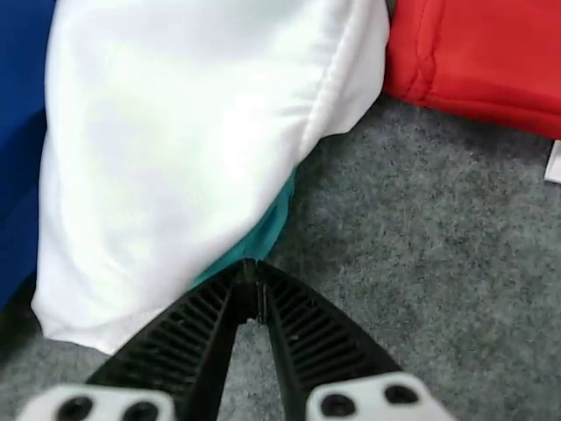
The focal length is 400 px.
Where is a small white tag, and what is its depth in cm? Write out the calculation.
Location: (554, 164)
Opposite edges: (552, 147), (552, 181)
Size in pixels = 181 - 147 = 34 px
Actual size ≈ 1.3 cm
Depth = focal length · actual size / size in pixels = 400 · 1.3 / 34 = 15.3 cm
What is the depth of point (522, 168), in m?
0.152
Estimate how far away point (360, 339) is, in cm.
9.1
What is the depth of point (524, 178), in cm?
15.1
